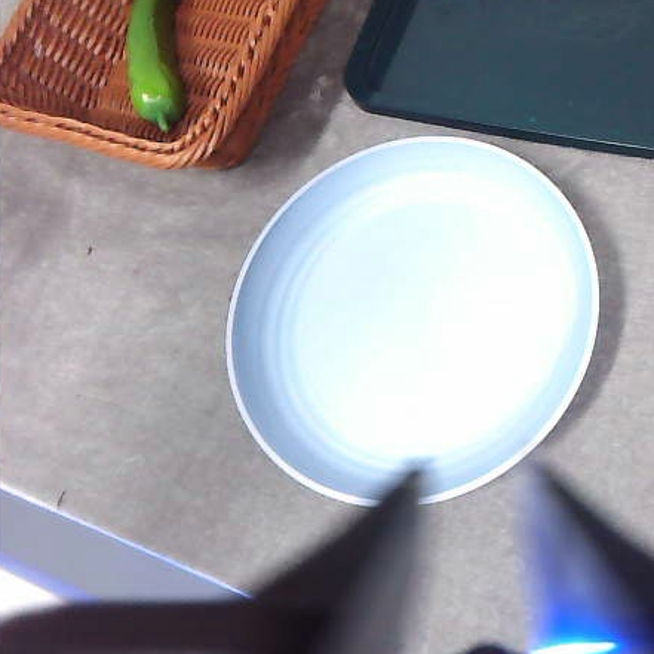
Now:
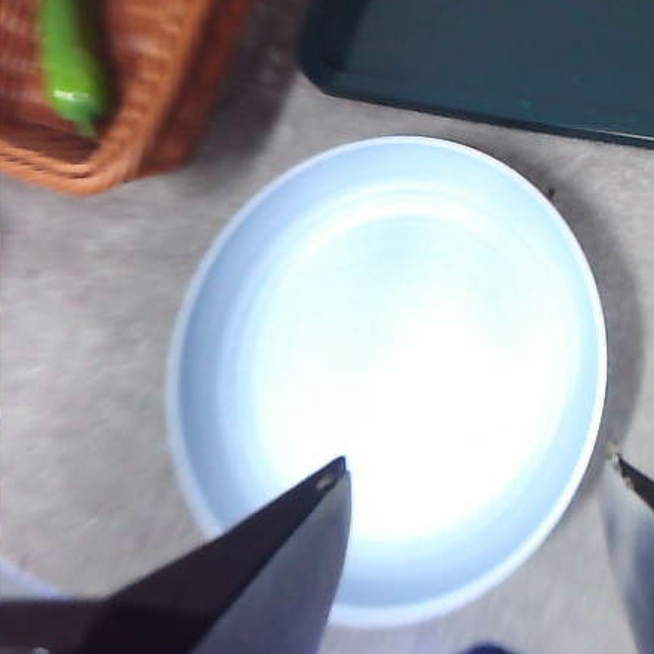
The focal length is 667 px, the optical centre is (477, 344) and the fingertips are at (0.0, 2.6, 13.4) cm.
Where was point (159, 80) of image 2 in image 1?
[237, 81]
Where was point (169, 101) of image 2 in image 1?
[246, 100]
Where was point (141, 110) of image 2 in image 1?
[220, 103]
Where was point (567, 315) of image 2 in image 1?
[564, 277]
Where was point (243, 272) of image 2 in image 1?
[293, 243]
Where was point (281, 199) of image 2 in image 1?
[329, 184]
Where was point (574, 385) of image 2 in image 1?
[569, 328]
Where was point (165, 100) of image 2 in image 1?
[244, 97]
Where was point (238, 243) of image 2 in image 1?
[290, 220]
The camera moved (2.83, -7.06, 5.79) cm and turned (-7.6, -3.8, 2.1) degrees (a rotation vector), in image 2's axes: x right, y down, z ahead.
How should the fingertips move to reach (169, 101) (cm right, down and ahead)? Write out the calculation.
In image 1: (246, 100)
Lens distortion: small
Without the rotation = (246, 100) rotated by (7.6, 3.8, -2.1) degrees = (272, 9)
Disparity in x = 272 − 169 = 103 px
Pixels from centre = 272 − 477 = -205 px
Depth = (focal length × move right − pixels from centre × move ahead) ÷ disparity = (667 × 2.83 − (-205) × 5.79) ÷ 103 = (1887.61 − (-1186.95)) ÷ 103 = 3074.56 ÷ 103 = 29.9 cm
Right of the camera = (x − centre x) × depth ÷ focal length = (169 − 477) × 29.9 ÷ 667 = -13.8 cm
Down from the camera = (y − centre y) × depth ÷ focal length = (101 − 344) × 29.9 ÷ 667 = -10.9 cm
Offset = (right, down, depth) − fingertips = (-13.8, -10.9, 29.9) − (0.0, 2.6, 13.4) = (-13.8, -13.5, 16.5) cm
Is that point where the fingertips would close? no
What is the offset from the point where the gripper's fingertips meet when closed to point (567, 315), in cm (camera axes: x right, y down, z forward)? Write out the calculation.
In image 1: (564, 277)
Lens distortion: small
Without the rotation = (564, 277) rotated by (7.6, 3.8, -2.1) degrees = (608, 180)
Disparity in y = 180 − 315 = -135 px
Pixels from centre = 180 − 344 = -164 px
Depth = (focal length × move down − pixels from centre × move ahead) ÷ disparity = (667 × (-7.06) − (-164) × 5.79) ÷ (-135) = (-4709.02 − (-949.56)) ÷ (-135) = -3759.46 ÷ (-135) = 27.8 cm
Right of the camera = (x − centre x) × depth ÷ focal length = (567 − 477) × 27.8 ÷ 667 = 3.8 cm
Down from the camera = (y − centre y) × depth ÷ focal length = (315 − 344) × 27.8 ÷ 667 = -1.2 cm
Offset = (right, down, depth) − fingertips = (3.8, -1.2, 27.8) − (0.0, 2.6, 13.4) = (3.8, -3.8, 14.4) cm
Is that point where the fingertips would close? no
